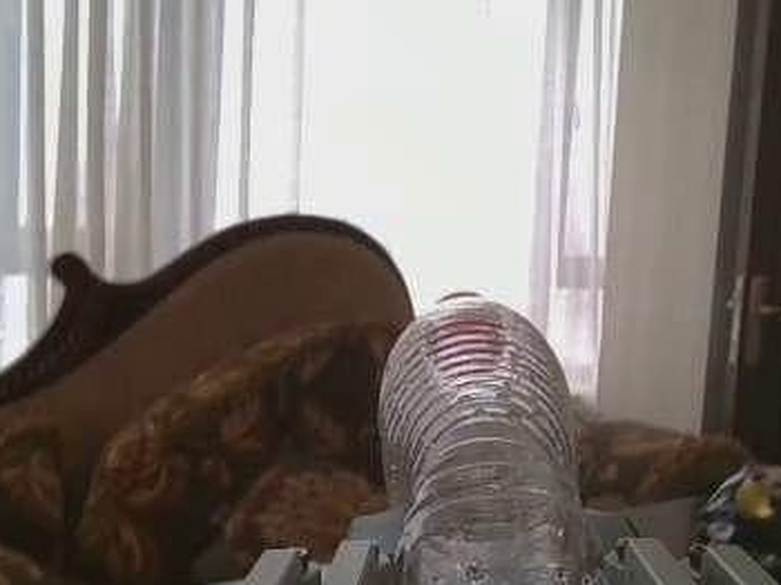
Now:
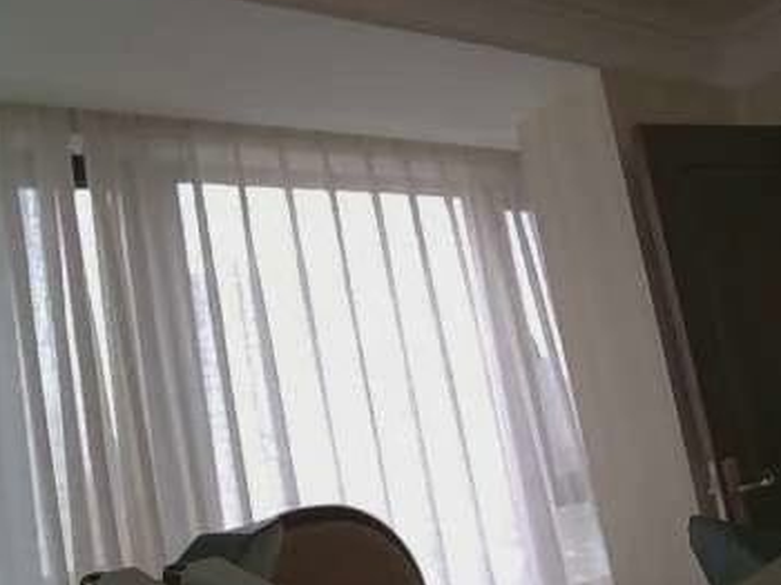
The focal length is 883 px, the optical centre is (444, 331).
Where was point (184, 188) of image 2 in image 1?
out of view
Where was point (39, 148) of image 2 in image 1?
out of view
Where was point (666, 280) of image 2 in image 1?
[754, 70]
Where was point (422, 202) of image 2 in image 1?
out of view
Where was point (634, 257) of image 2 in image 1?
[725, 37]
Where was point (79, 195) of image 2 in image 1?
out of view
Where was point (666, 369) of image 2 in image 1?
[721, 169]
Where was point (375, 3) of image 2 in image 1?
out of view
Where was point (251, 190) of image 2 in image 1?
out of view
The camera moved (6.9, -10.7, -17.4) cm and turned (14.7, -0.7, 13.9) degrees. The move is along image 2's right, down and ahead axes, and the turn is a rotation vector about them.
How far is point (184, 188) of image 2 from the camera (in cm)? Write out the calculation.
Same point in image 1: out of view, so can't triangulate
Depth ≈ 281.3 cm
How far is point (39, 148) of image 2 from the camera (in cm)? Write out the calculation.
Same point in image 1: out of view, so can't triangulate
Depth ≈ 254.5 cm
